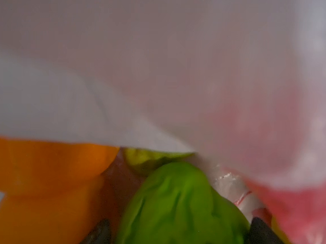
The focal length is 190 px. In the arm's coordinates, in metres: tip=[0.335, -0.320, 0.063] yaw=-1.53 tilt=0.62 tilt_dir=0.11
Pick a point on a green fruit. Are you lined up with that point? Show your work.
Green fruit: pixel (178, 219)
Spot straight below the gripper: (176, 228)
Offset right in the picture ≈ 0.001 m
Offset up in the picture ≈ 0.007 m
Picture right, in the arm's axes = (cos(yaw), sin(yaw)) = (cos(-1.53), sin(-1.53)) = (0.041, -0.999)
Picture up, in the arm's axes = (-sin(yaw), cos(yaw)) = (0.999, 0.041)
Move = offset right × picture right + offset up × picture up = 0.001 × (0.041, -0.999) + 0.007 × (0.999, 0.041) = (0.007, -0.001) m
Goal = tip + move = (0.335, -0.320) + (0.007, -0.001) = (0.342, -0.321) m
Distance to move = √(0.007² + (-0.001)²) = 0.007 m
Lined up (within 0.02 m)? 0.007 < 0.02, so yes
